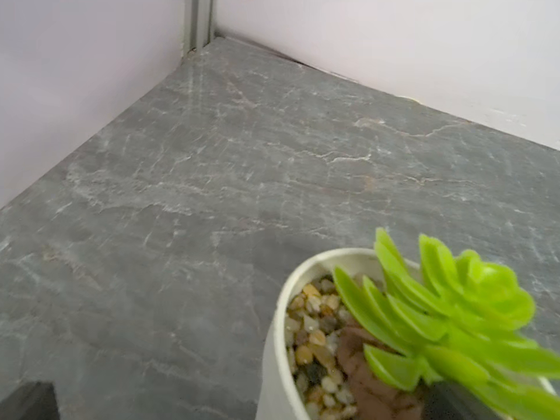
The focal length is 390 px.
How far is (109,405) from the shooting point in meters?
0.19

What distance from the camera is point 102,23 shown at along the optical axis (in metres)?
0.31

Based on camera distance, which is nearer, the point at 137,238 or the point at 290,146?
the point at 137,238

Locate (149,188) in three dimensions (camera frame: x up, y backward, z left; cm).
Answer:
(1.5, -28.3, 9.9)

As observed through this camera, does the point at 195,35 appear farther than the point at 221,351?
Yes

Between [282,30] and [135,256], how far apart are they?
0.33 metres

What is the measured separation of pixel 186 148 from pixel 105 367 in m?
0.18

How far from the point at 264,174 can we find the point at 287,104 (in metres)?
0.10

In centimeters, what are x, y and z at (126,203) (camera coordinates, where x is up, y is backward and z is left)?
(0.5, -27.0, 11.0)

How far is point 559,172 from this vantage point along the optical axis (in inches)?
15.85

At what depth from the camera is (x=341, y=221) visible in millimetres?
301

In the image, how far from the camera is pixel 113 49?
0.34 m

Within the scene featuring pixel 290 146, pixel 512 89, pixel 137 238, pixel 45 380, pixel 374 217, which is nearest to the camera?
pixel 45 380

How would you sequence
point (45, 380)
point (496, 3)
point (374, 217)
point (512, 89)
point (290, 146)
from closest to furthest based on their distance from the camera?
point (45, 380), point (374, 217), point (290, 146), point (496, 3), point (512, 89)

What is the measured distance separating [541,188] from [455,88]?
0.13 m

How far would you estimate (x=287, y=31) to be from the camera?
0.46 metres

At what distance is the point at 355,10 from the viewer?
1.381 ft

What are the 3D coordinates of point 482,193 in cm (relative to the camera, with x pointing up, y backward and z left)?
(1.5, -35.5, -16.7)

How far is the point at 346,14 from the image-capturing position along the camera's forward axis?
1.397ft

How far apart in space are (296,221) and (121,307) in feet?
0.43

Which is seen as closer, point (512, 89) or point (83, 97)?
point (83, 97)

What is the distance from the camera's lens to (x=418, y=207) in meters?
0.33

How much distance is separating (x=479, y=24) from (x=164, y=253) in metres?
0.36
